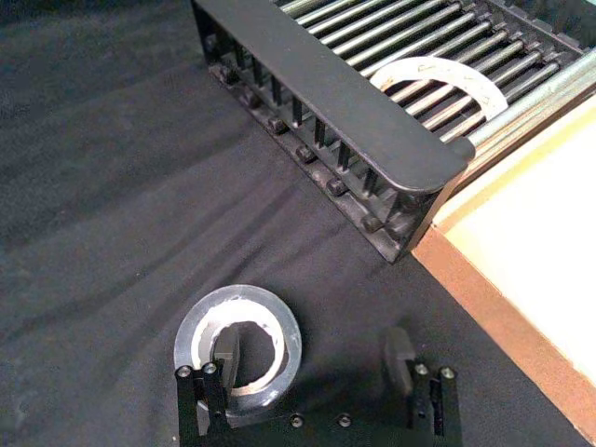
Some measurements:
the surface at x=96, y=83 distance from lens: 0.29 m
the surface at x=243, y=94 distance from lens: 0.27 m
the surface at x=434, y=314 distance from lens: 0.20 m
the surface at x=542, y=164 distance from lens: 0.25 m
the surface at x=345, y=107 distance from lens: 0.16 m
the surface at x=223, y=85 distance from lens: 0.28 m
